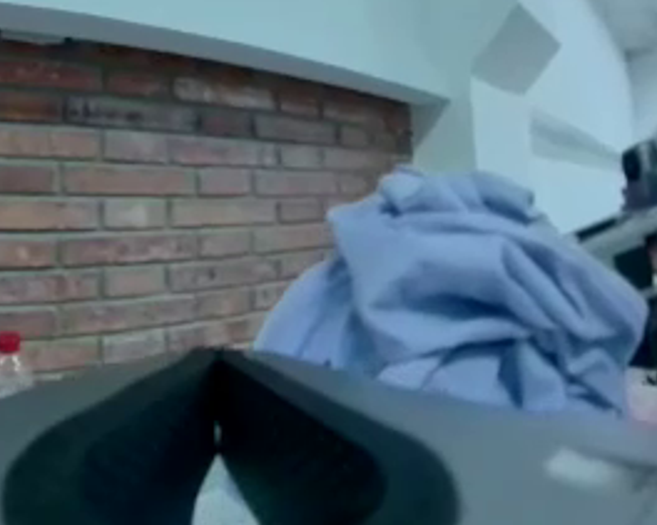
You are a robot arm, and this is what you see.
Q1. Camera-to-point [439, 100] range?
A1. 96.1 centimeters

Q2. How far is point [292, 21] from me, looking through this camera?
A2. 58.0 centimeters

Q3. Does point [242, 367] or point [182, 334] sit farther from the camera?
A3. Point [182, 334]

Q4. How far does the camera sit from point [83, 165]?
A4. 49.3 centimeters

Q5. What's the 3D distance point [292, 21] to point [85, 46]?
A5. 37.2 centimeters

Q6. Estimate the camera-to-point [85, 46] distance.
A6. 45.1 centimeters

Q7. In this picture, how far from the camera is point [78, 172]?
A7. 48.9 centimeters

